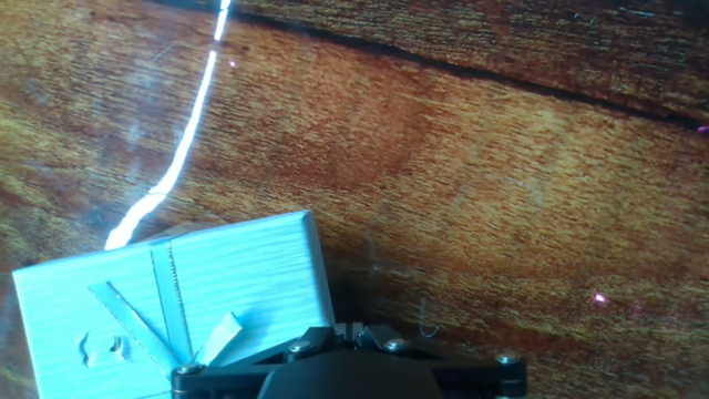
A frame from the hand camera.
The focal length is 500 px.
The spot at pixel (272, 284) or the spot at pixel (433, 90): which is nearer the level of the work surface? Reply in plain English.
It's the spot at pixel (433, 90).
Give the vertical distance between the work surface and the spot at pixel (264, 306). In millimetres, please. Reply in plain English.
It's 78 millimeters up.
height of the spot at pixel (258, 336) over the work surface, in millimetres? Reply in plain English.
Its height is 80 millimeters.
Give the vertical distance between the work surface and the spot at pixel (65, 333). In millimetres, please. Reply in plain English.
Its height is 92 millimeters.
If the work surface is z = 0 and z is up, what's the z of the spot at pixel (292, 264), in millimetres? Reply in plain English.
Its height is 73 millimeters.
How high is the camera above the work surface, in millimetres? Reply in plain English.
The camera is at 296 millimeters.
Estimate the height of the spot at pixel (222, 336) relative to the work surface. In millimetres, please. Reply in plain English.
Its height is 82 millimeters.
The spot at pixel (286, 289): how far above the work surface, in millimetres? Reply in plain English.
It's 76 millimeters up.
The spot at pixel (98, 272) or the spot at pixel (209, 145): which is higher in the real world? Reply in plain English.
It's the spot at pixel (98, 272).
